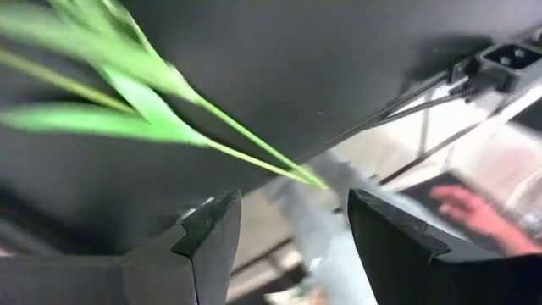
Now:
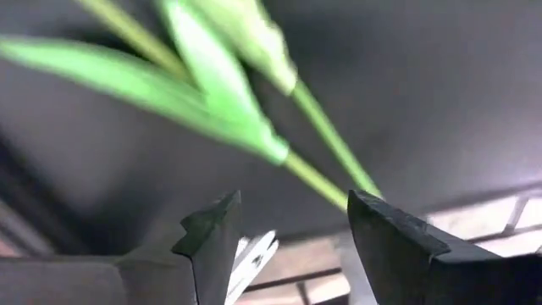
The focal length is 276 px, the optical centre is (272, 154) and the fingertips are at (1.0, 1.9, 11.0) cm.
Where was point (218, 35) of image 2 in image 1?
[138, 80]
